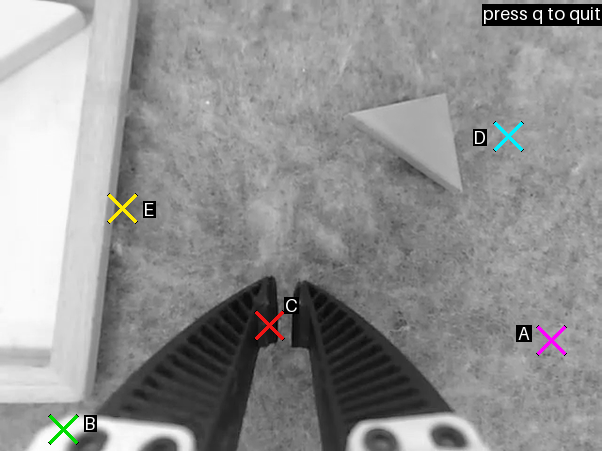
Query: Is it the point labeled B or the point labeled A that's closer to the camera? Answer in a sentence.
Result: It's the point labeled B.
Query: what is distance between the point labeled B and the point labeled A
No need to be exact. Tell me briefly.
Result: Roughly 16 cm in a straight line.
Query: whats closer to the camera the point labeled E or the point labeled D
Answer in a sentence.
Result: The point labeled E is in front.
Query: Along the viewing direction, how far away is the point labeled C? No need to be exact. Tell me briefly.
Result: Looks like 12 cm.
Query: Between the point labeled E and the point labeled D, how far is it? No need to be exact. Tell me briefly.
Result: Around 14 cm, point to point.
